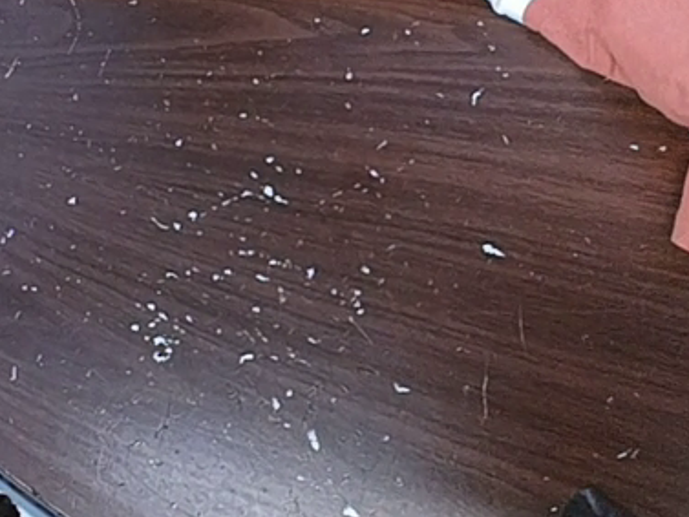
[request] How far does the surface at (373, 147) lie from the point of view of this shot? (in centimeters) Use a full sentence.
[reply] From the look of it, the surface at (373, 147) is 26.4 centimetres from the camera.
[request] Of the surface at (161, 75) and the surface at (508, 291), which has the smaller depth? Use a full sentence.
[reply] In this photo, of the surface at (161, 75) and the surface at (508, 291), the one closer to the camera is the surface at (508, 291).
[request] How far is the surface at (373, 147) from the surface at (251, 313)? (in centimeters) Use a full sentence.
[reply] The distance from the surface at (373, 147) to the surface at (251, 313) is 8.9 centimetres.
